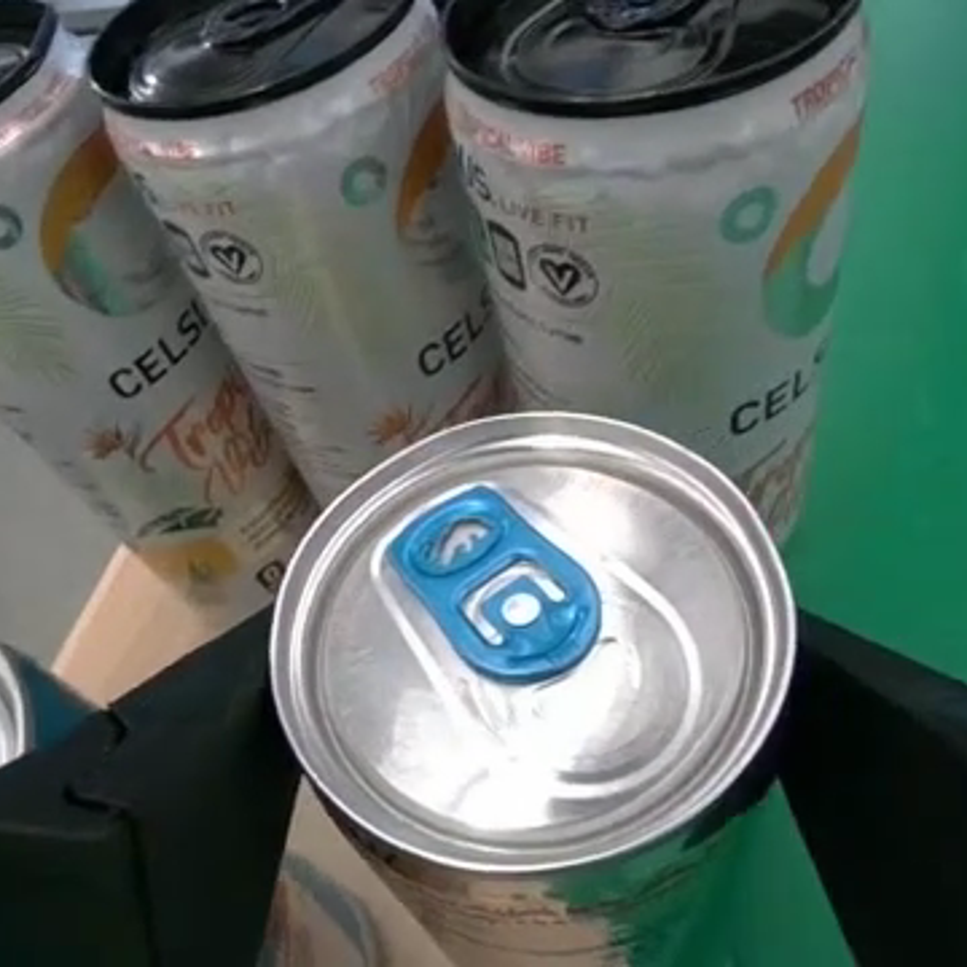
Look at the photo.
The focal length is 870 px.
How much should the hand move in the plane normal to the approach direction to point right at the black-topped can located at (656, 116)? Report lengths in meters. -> right by 0.014 meters / up by 0.062 meters
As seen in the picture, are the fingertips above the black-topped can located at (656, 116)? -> no
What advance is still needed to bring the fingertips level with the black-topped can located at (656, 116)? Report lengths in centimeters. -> 1.3 centimeters
